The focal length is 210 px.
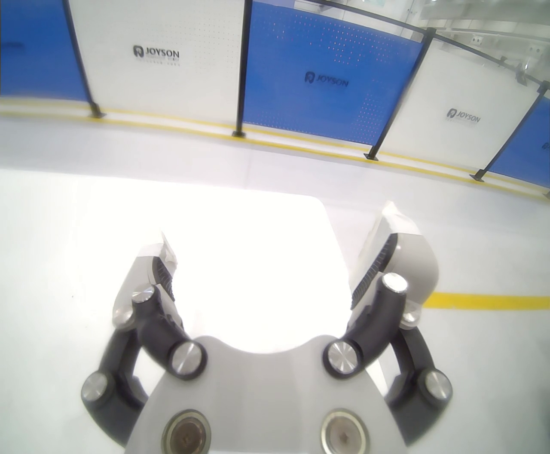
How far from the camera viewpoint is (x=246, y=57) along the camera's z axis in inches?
64.18

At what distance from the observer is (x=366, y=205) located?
1607mm

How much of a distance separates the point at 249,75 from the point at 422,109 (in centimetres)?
160.1

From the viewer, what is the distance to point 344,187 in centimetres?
172.8

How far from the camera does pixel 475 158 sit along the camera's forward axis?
2.143m

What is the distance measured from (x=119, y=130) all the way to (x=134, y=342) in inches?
90.02

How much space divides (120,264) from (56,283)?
0.081 meters

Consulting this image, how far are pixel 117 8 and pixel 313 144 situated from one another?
192.9 centimetres

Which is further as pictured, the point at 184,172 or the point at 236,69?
the point at 236,69

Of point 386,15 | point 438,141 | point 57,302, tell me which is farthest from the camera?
point 438,141

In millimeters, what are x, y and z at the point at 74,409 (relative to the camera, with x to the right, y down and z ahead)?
(-195, 186, 172)

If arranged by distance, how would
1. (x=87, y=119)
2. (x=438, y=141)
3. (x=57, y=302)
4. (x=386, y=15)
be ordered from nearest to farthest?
(x=57, y=302)
(x=386, y=15)
(x=87, y=119)
(x=438, y=141)

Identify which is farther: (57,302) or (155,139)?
(155,139)

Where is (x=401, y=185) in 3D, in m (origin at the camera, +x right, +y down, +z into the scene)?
(1.175, -0.296, 1.896)

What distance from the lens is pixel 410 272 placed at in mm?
75

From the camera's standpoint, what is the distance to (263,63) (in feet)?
5.443

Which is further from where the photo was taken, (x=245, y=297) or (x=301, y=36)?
(x=301, y=36)

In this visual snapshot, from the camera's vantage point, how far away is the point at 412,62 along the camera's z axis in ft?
5.275

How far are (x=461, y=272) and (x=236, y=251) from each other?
162.9 centimetres

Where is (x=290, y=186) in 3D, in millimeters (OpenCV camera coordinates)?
(124, -242, 1615)

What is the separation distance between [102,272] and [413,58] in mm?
2342

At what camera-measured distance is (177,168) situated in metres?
1.542

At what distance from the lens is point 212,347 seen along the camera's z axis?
2.36 inches
